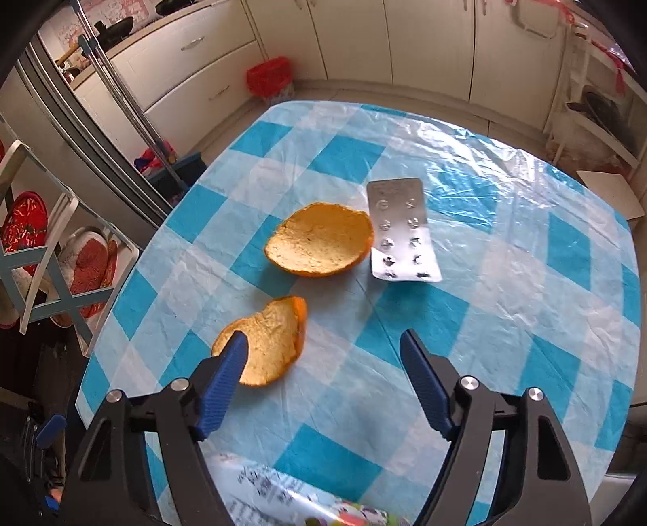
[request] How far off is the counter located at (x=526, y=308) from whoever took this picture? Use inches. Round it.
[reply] around 5 in
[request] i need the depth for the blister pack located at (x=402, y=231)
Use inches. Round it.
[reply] around 7 in
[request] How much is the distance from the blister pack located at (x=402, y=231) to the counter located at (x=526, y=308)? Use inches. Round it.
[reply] around 4 in
